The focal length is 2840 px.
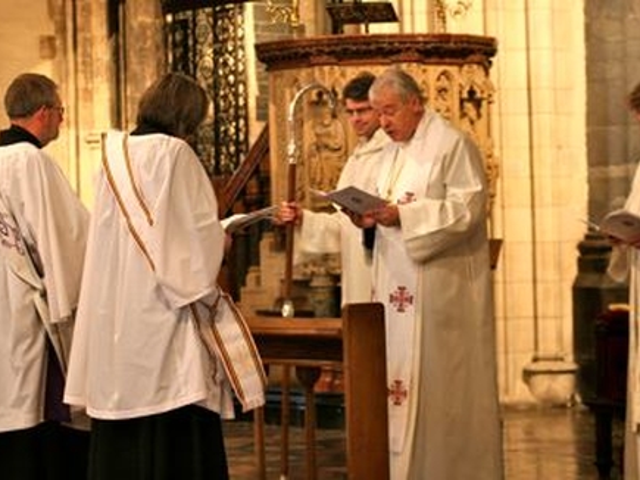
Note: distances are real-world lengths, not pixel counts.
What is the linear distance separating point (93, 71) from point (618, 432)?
10489 mm

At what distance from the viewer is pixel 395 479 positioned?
34.5 ft

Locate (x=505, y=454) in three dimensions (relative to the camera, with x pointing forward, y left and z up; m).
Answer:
(14.72, -0.96, -1.11)

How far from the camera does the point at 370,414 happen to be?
845 centimetres

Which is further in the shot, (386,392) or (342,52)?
(342,52)

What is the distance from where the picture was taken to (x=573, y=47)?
18.5m

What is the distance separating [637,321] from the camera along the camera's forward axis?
11073 mm

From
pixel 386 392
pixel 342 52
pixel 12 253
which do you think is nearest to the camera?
pixel 386 392

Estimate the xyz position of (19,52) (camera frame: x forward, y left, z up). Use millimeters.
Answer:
(24933, 2642, 1652)

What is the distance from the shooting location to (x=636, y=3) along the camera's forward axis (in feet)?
58.8

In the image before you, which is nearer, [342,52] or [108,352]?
[108,352]

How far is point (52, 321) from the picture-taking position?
34.2 ft

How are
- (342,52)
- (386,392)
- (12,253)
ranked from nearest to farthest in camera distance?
1. (386,392)
2. (12,253)
3. (342,52)

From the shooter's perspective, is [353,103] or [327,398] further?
[327,398]

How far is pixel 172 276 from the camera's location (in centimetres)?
926

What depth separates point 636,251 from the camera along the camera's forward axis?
36.2ft

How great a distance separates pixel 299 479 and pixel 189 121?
4.28 metres

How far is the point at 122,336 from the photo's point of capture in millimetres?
9402

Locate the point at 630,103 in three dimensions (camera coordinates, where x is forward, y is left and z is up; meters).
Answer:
(10.82, -1.18, 0.52)

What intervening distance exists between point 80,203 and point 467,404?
1629 millimetres

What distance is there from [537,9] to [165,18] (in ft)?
25.6

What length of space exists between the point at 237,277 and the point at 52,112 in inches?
388

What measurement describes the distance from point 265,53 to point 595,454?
352 centimetres
